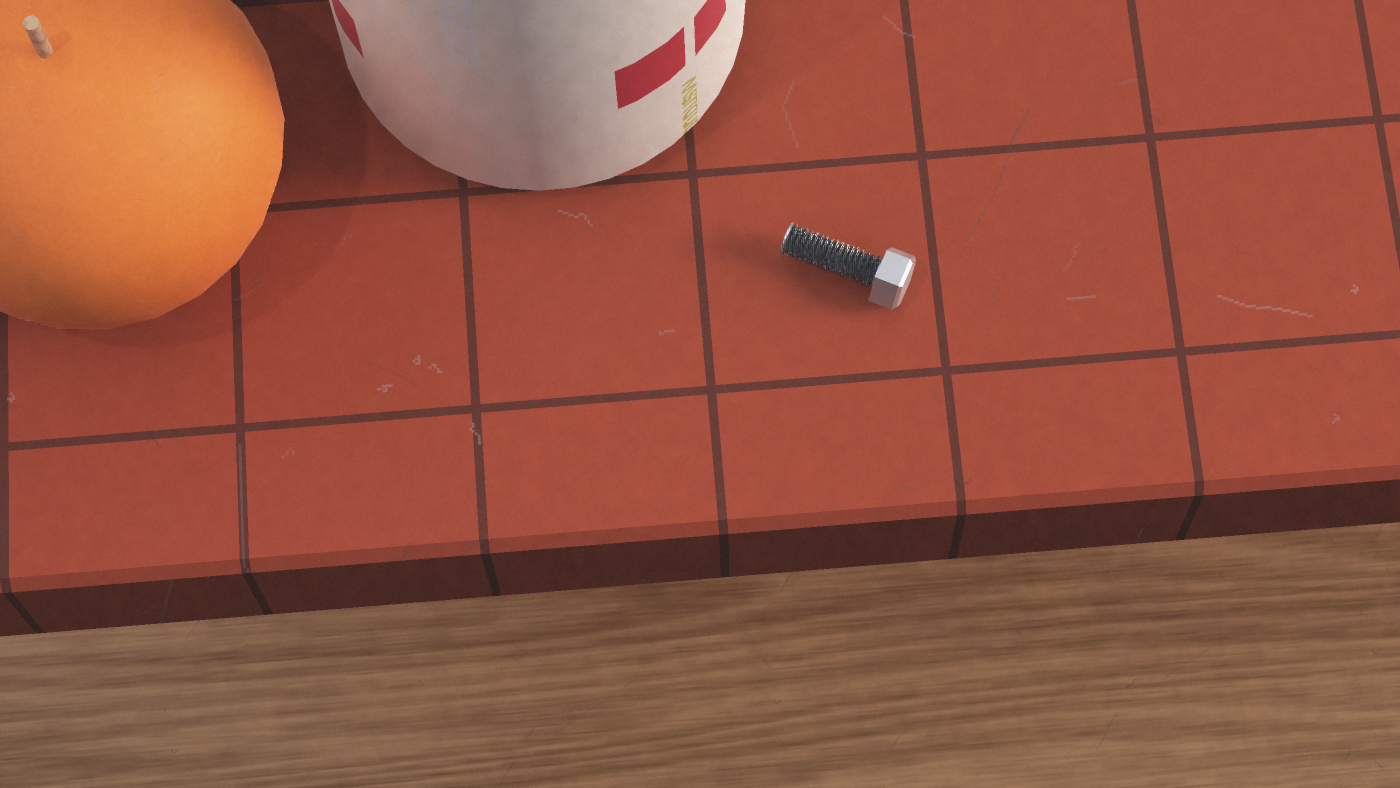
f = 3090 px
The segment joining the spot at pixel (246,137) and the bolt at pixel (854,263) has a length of 11 centimeters.
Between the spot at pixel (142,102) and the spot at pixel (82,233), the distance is 2 centimeters.
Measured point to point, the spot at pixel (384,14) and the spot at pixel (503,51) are 2 centimeters apart.
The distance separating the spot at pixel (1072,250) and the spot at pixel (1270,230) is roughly 3 centimeters.
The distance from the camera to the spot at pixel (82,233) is 49 centimeters.
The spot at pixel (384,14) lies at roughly 49 centimeters from the camera.
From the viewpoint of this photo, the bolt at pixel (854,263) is 53 centimeters away.
